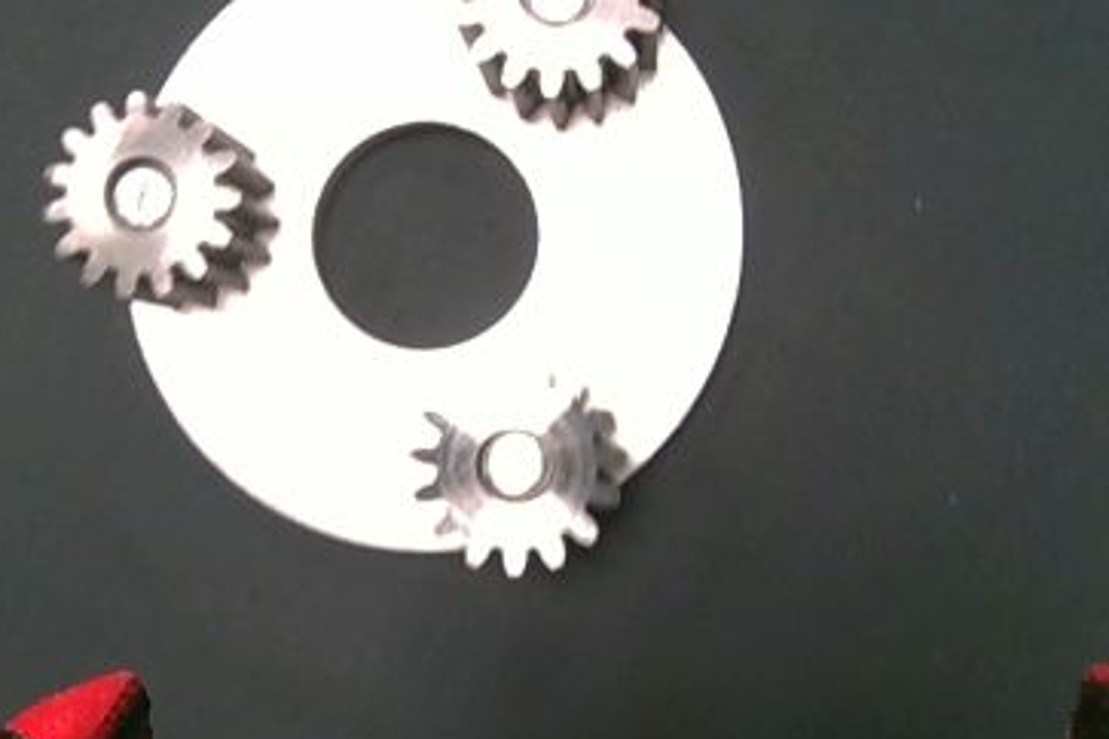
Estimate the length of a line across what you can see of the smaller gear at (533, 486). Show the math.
True span ≈ 4.0 cm
Edge pixels: (429, 499), (620, 477)
Span in pixels = sqrt((620 - 429)^2 + (499 - 477)^2) = 192 px
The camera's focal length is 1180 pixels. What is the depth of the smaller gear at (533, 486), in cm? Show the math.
Depth = focal length * true span / span in pixels = 1180 * 4.0 / 192 = 24.6 cm
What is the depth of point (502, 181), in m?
0.25
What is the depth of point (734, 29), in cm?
24.9
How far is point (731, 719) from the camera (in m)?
0.25
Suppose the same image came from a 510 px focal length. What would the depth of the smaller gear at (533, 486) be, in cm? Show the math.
Depth = focal length * true span / span in pixels = 510 * 4.0 / 192 = 10.6 cm
